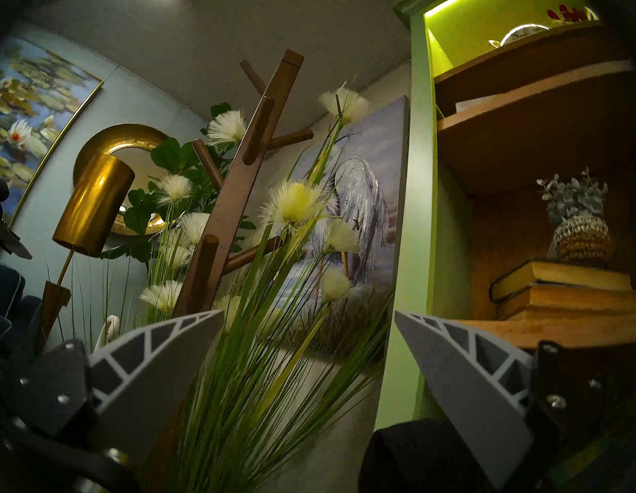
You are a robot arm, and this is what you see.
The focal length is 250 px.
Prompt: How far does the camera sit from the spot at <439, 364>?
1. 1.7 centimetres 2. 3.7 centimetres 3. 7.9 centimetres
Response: 3. 7.9 centimetres

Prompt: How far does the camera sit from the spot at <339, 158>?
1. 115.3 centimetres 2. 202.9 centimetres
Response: 1. 115.3 centimetres

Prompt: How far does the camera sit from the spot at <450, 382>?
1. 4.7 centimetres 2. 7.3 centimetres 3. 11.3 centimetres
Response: 2. 7.3 centimetres

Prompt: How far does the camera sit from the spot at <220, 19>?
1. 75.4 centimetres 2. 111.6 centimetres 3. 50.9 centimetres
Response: 2. 111.6 centimetres

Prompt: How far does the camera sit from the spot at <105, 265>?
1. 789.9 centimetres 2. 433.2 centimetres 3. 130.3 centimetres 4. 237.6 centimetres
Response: 3. 130.3 centimetres

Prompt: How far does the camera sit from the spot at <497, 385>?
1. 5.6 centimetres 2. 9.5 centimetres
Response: 1. 5.6 centimetres

